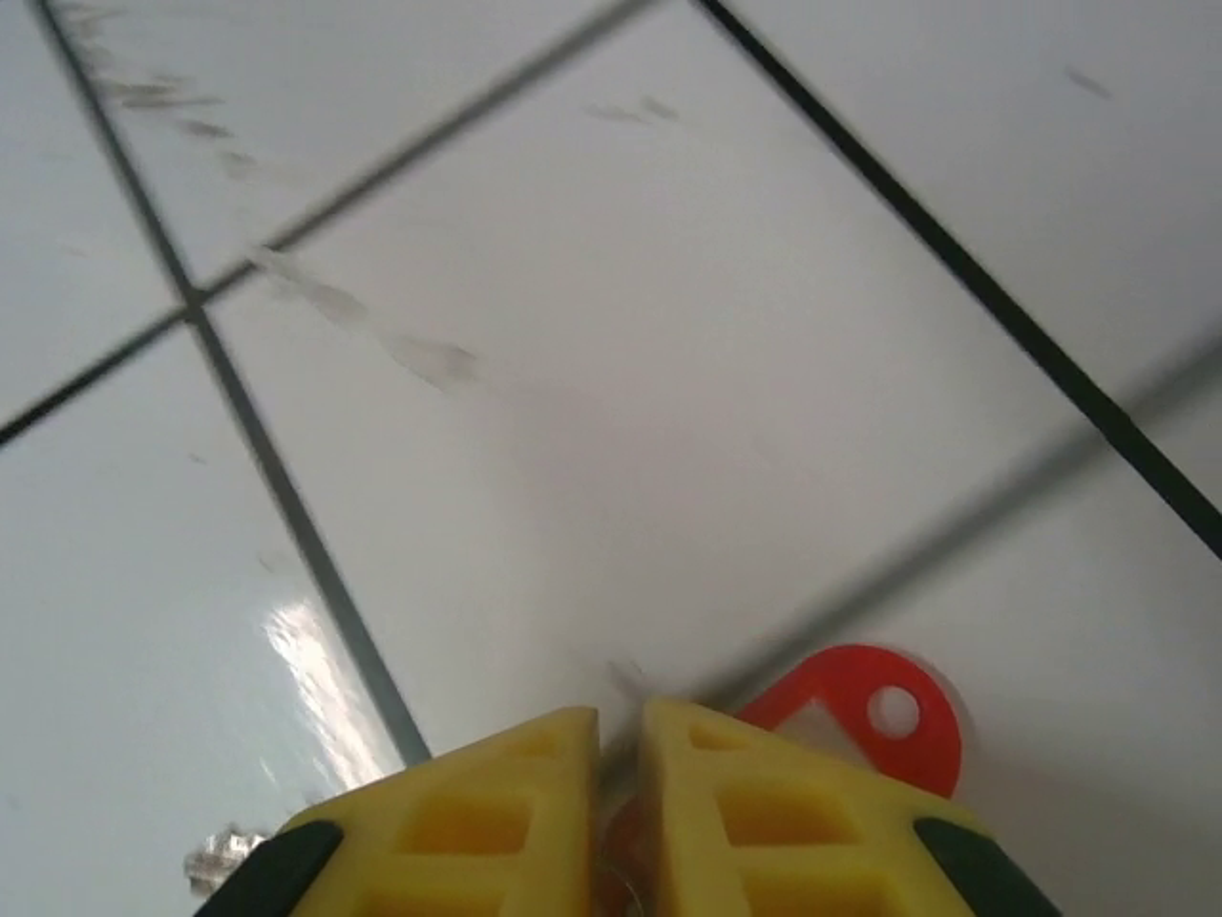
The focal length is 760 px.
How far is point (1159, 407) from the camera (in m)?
0.096
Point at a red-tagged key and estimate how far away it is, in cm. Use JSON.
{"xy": [860, 717], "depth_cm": 9.2}
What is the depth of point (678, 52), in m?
0.122
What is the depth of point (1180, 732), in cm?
8.7
